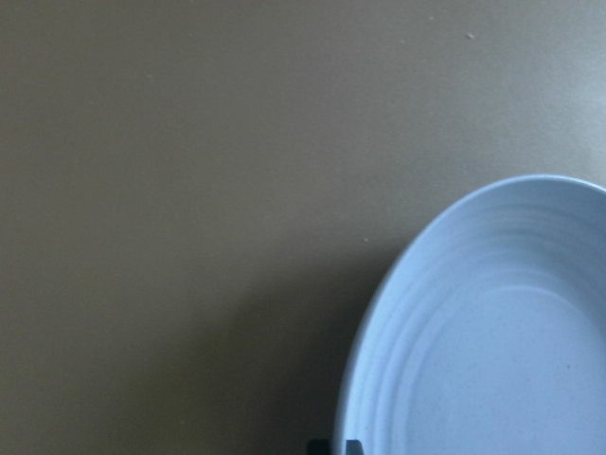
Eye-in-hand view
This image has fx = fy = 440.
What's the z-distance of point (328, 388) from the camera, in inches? 7.0 inches or so.
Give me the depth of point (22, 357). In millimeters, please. It's 149 millimeters away.
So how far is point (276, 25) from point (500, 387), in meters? 0.185 meters
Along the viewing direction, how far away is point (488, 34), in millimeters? 230 millimeters, roughly.
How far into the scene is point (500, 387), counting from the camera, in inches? It's 7.5 inches away.
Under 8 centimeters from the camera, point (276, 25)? no
